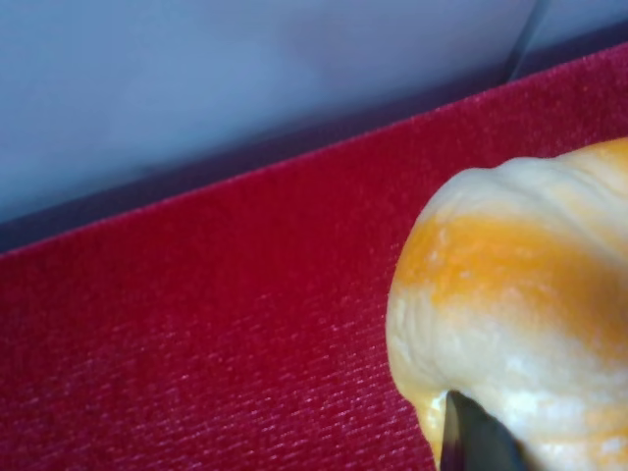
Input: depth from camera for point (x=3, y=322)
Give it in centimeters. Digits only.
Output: 19.6
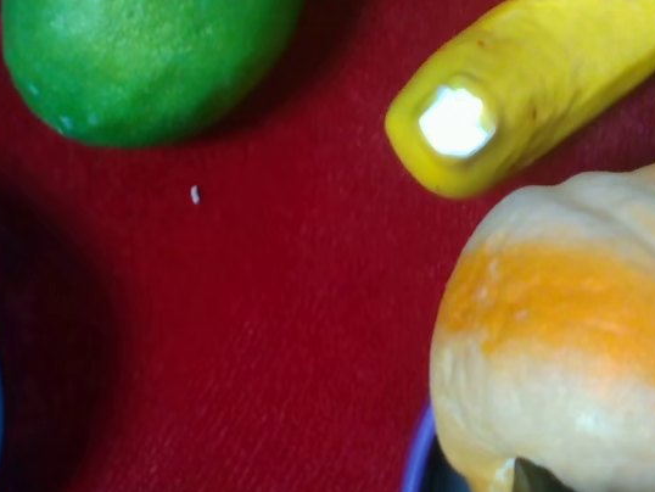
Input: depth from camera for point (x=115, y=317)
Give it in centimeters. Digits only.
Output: 19.3
